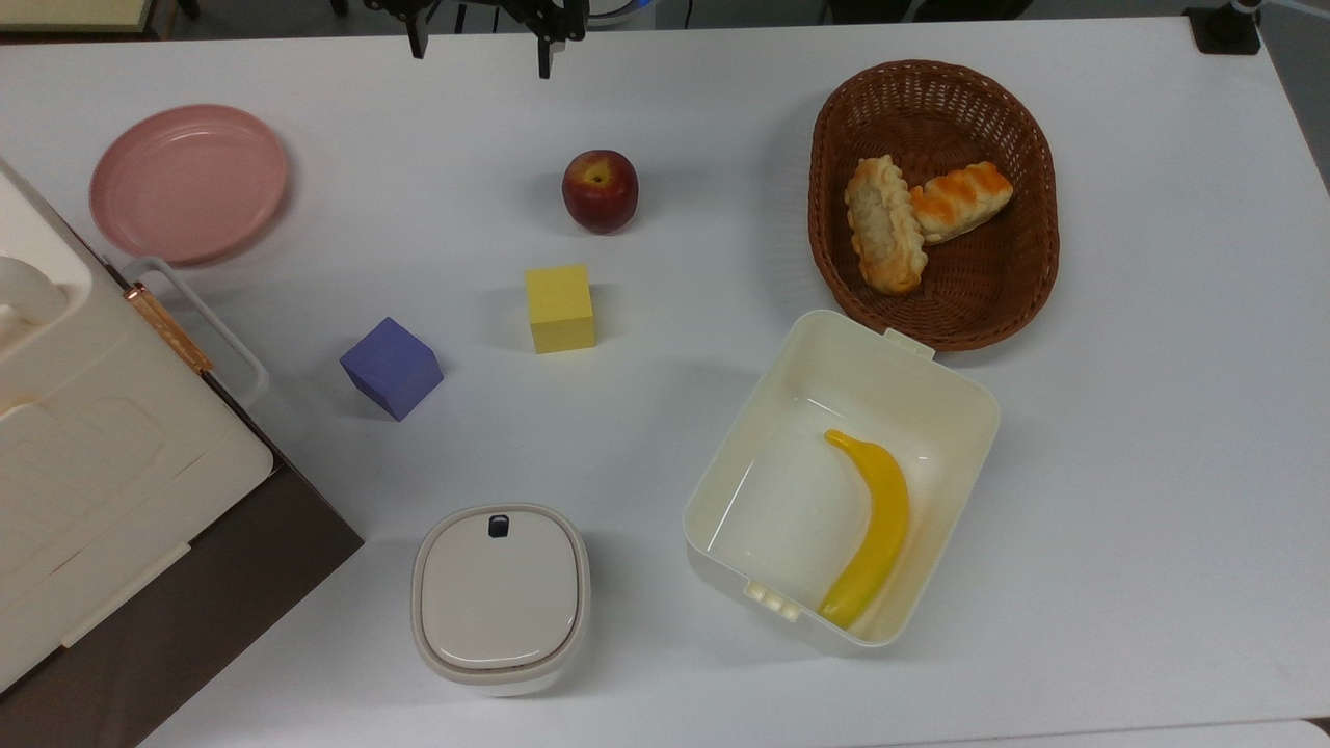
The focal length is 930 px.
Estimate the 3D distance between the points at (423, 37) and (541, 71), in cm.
9.0
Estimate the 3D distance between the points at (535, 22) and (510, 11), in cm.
2.0
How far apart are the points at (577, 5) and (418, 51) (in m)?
0.14
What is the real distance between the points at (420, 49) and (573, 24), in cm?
12.3
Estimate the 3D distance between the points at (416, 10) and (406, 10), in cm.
0.7
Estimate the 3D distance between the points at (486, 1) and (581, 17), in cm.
6.5
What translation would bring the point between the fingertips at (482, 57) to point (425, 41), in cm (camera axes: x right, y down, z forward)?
-4.1, -1.1, -0.3
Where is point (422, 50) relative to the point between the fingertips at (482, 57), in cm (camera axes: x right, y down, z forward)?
-4.3, -0.3, -0.8
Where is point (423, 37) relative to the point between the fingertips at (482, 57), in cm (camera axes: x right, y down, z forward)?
-4.2, -1.1, -0.9
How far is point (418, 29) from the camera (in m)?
0.66
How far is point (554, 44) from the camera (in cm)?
65.4
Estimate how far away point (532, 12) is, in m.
0.62
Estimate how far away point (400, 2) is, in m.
0.63
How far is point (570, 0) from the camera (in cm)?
61.0
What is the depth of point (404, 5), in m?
0.63
